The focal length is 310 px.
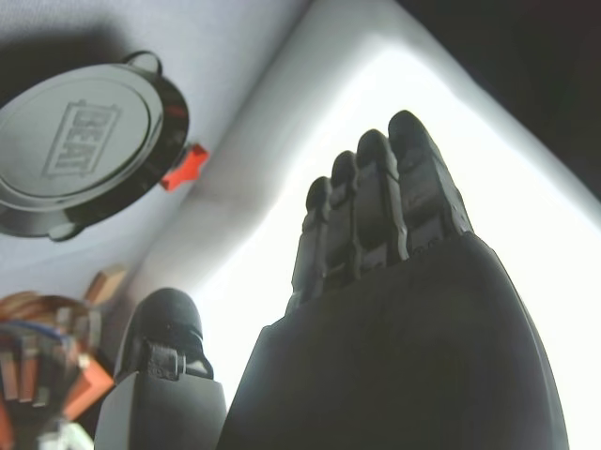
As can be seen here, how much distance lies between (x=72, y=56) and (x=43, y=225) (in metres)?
0.13

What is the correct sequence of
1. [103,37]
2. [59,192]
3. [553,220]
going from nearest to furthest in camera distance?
1. [103,37]
2. [59,192]
3. [553,220]

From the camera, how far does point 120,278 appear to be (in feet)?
1.37

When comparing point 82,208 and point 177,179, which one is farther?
point 177,179

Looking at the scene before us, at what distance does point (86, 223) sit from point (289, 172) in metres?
0.21

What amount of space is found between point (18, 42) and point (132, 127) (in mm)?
98

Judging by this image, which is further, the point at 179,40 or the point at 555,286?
the point at 555,286

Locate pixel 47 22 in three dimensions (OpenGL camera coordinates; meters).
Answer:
(-0.144, 0.114, -0.156)

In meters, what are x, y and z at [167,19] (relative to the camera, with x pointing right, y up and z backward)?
(-0.105, 0.151, -0.209)

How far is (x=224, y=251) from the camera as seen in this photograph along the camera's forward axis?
0.43m

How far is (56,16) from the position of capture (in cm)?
15.8

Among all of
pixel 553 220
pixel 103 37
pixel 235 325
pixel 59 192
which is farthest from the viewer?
pixel 235 325

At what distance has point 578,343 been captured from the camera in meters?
0.36

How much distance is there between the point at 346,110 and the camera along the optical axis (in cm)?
34.2

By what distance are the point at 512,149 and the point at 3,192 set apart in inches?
16.99

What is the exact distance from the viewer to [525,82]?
34.0 cm

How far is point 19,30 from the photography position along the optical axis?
0.15 meters

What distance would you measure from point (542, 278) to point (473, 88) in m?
0.22

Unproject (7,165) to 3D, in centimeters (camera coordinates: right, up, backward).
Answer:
(-20.0, 4.7, -19.1)

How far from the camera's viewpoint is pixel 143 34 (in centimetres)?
20.3

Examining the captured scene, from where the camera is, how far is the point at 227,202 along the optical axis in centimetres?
41.3

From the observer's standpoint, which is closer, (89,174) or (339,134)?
(89,174)

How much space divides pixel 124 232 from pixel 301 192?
0.21 meters
